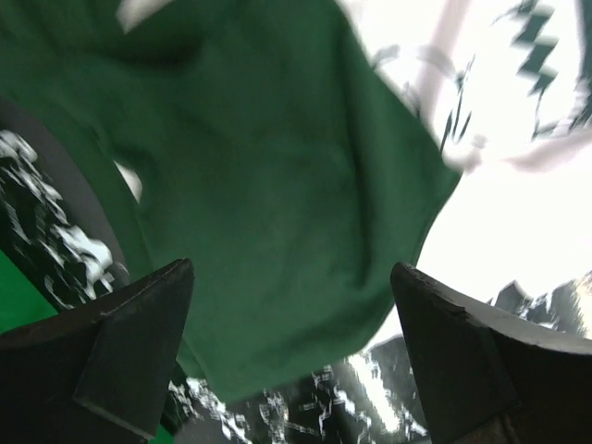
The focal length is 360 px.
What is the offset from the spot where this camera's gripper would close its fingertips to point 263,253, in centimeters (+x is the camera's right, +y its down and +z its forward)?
(-2.2, 0.0, 10.1)

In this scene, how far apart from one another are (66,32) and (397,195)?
0.688 ft

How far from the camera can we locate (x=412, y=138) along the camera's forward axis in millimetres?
214

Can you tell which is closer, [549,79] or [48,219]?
[549,79]

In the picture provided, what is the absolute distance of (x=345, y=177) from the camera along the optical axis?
226 millimetres

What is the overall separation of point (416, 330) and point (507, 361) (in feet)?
0.174

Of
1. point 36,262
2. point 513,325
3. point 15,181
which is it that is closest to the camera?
point 513,325

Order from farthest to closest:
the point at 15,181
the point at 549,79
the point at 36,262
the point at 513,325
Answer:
the point at 36,262, the point at 15,181, the point at 549,79, the point at 513,325

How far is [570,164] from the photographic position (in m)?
0.222

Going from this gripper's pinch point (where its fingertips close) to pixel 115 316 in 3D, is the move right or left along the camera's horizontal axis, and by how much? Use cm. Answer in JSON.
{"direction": "left", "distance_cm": 4.2}

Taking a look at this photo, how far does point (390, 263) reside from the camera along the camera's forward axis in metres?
0.239

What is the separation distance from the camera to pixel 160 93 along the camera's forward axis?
208 mm

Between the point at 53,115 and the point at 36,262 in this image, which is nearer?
the point at 53,115

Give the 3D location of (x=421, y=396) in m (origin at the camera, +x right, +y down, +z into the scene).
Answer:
(0.041, 0.056, 0.118)

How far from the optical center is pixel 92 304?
9.5 cm

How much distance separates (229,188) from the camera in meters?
0.233

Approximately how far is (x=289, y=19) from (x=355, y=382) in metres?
0.274

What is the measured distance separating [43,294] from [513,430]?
30.3 cm

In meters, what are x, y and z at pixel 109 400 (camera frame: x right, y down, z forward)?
(-0.044, 0.041, 0.084)

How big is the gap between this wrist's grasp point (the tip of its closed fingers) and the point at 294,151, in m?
0.098

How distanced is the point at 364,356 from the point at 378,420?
79 mm

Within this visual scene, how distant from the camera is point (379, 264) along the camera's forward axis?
23.9 centimetres

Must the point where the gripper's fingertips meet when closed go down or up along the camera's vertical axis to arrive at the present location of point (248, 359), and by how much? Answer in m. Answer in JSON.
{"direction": "down", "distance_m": 0.082}

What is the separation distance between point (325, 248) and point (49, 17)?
206 millimetres

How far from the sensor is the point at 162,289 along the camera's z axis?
0.115 metres

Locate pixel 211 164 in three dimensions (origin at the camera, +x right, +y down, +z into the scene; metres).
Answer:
(-0.054, -0.038, 0.226)
